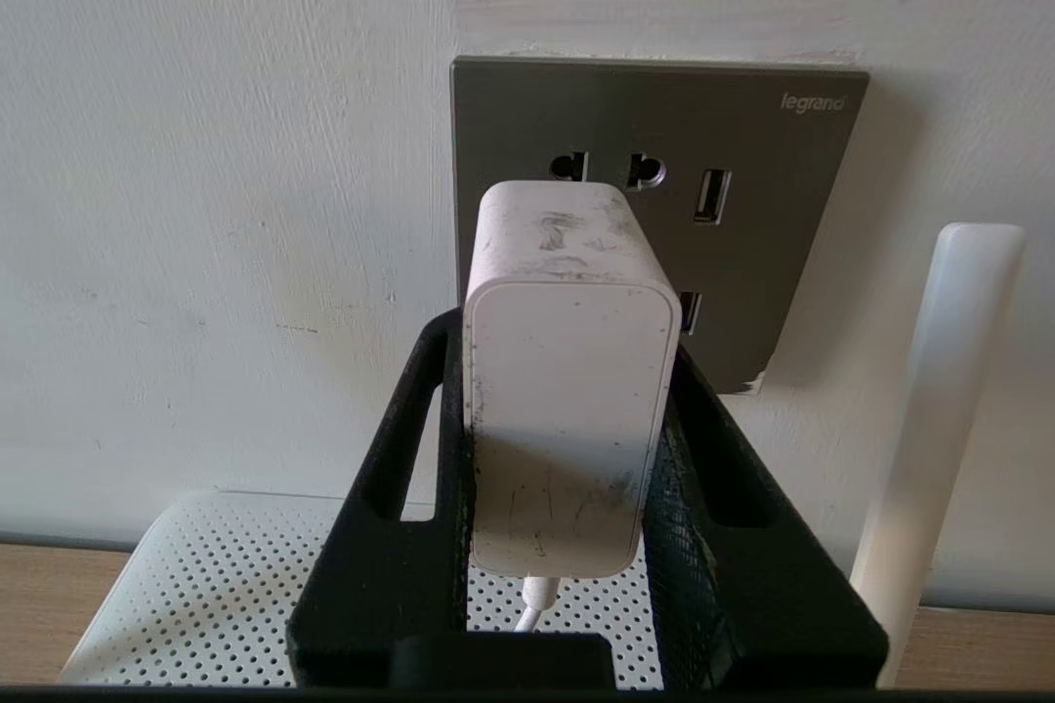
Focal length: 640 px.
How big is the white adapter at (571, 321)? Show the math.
Actual size ≈ 7.1 cm
Endpoints: (564, 576), (576, 182)
Apparent size = √((576 − 564)² + (576 − 182)²) = 394 px
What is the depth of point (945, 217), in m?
0.172
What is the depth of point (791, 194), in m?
0.154
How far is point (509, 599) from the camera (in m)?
0.215
